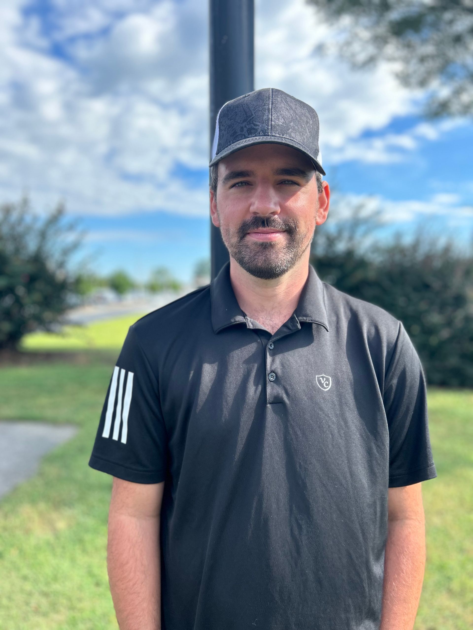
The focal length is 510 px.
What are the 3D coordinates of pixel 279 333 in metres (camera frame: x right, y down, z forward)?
(0.13, 0.06, 1.58)

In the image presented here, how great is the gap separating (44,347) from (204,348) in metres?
15.0

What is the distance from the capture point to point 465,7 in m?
10.2

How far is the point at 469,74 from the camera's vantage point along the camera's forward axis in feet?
36.4

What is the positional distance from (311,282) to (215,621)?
1.06 meters

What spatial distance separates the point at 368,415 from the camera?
5.07 feet

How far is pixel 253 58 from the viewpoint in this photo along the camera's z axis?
217 centimetres

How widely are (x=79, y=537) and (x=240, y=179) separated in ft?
10.9

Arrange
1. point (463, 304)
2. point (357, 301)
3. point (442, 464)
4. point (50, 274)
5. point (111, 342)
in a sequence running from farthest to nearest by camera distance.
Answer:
point (111, 342) > point (50, 274) > point (463, 304) > point (442, 464) > point (357, 301)

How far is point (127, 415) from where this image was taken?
60.6 inches

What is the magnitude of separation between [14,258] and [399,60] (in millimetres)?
9829

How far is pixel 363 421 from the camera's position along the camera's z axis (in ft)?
5.05

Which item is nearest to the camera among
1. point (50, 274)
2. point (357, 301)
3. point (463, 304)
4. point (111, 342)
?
point (357, 301)

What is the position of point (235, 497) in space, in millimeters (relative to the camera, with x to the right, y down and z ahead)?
(-2, 521, 1465)

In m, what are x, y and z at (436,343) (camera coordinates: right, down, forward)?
(3.82, 0.55, 9.80)

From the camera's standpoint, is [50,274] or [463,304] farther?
[50,274]

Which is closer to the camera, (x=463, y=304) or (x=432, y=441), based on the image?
(x=432, y=441)

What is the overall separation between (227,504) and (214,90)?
1599mm

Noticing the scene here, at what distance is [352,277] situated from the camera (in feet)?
32.8

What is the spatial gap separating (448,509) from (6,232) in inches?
446

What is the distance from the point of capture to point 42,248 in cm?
1250

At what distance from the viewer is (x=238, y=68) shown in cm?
207
